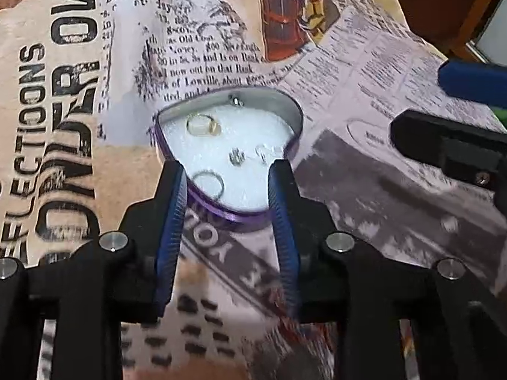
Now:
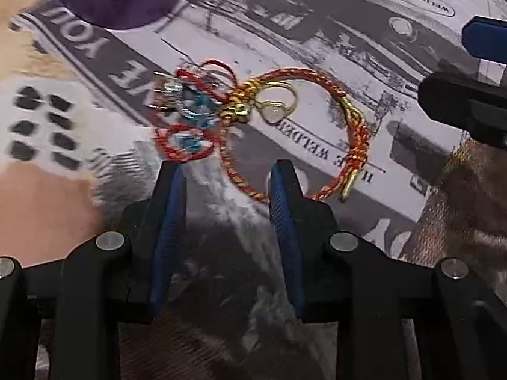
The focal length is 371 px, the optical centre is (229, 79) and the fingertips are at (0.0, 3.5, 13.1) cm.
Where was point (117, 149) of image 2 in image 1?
[255, 337]
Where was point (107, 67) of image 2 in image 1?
[236, 270]
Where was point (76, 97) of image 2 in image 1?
[219, 298]
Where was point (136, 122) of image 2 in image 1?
[265, 314]
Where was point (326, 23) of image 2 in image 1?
[397, 228]
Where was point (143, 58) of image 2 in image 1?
[261, 261]
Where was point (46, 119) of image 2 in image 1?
[205, 321]
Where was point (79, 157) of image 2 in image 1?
[233, 348]
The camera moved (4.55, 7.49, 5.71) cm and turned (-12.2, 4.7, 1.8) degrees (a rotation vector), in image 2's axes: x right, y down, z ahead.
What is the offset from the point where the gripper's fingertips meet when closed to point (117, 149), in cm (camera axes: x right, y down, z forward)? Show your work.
In image 1: (255, 337)
Lens distortion: too large to triangulate
Depth ≈ 13.4 cm
Right of the camera ≈ -4.2 cm
Down from the camera ≈ 2.7 cm
Offset = (right, down, depth) - fingertips = (-4.2, 2.7, 13.4) - (0.0, 3.5, 13.1) = (-4.2, -0.8, 0.3) cm
Between the fingers? maybe
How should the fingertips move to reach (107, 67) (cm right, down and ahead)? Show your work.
In image 1: (236, 270)
Lens distortion: too large to triangulate
Depth ≈ 16.3 cm
Right of the camera ≈ -5.6 cm
Down from the camera ≈ -0.6 cm
Offset = (right, down, depth) - fingertips = (-5.6, -0.6, 16.3) - (0.0, 3.5, 13.1) = (-5.6, -4.1, 3.2) cm
Between the fingers? no
